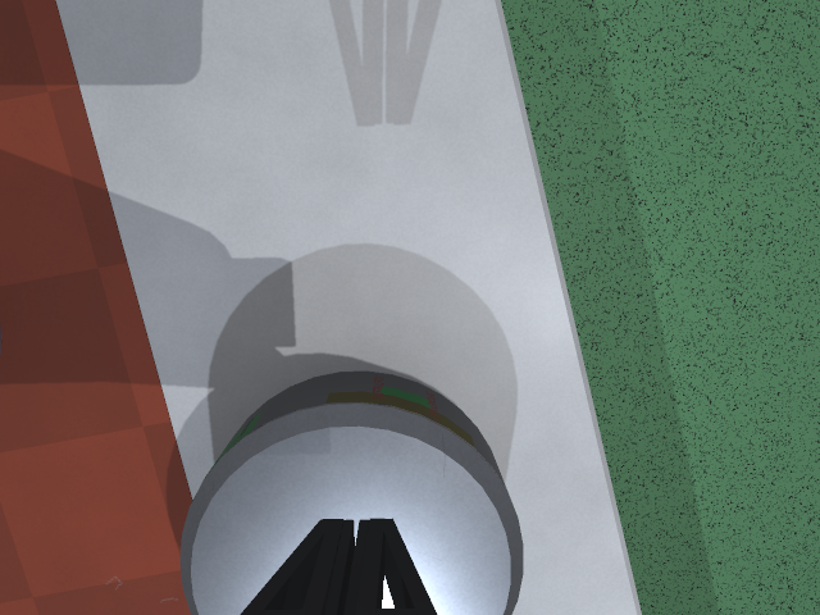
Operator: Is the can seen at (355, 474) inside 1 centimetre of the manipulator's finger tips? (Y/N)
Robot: N
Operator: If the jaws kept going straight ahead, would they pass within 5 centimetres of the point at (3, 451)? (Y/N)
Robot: N
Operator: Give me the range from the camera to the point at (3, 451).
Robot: Approx. 16.7 centimetres
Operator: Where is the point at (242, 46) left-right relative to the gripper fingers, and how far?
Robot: 3.5 centimetres to the left
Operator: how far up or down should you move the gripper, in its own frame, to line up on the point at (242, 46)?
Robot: 9.7 centimetres up
